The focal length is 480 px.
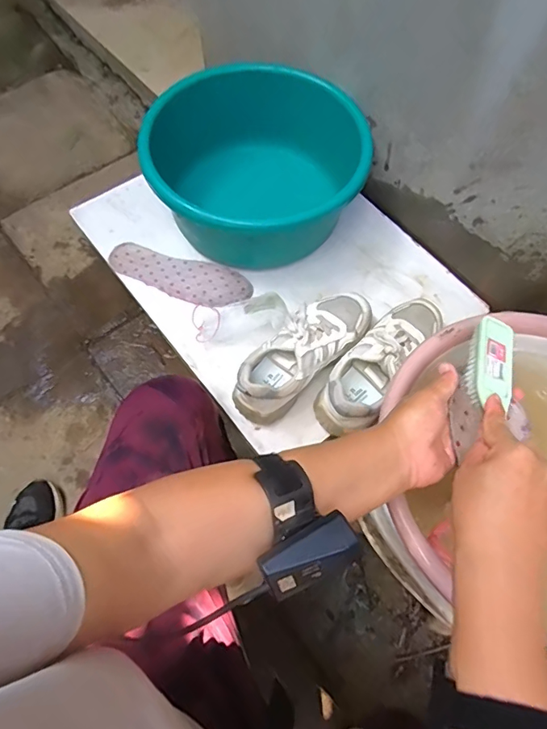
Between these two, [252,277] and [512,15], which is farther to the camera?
[252,277]

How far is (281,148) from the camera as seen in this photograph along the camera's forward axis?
86.3 cm

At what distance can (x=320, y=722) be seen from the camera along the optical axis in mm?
849

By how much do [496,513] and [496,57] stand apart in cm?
51.7

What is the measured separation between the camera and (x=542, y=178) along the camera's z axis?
58.4cm

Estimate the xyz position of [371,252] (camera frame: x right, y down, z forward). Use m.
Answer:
(0.172, -0.197, 0.834)

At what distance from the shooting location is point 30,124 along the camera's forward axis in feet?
4.817

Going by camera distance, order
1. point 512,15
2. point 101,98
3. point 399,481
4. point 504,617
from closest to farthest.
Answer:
point 504,617 < point 399,481 < point 512,15 < point 101,98

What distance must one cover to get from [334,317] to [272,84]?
41.1cm

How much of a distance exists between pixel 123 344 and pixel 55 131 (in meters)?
0.792

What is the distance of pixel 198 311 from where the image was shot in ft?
2.490

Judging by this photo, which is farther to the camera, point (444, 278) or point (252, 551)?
point (444, 278)

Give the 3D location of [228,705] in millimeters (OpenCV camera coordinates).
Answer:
(-41, 310, 435)

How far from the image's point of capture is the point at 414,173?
0.758m

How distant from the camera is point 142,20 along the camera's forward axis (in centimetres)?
155.8

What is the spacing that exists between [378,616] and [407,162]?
827 mm

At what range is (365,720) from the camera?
858mm

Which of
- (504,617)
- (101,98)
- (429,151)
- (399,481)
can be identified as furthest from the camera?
(101,98)

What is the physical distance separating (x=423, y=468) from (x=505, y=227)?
0.440 m

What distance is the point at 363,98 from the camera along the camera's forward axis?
75.5cm

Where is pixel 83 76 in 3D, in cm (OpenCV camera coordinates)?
(-66.3, -100.6, 166.1)

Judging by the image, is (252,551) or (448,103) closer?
(252,551)

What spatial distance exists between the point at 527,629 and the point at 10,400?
1.103 meters
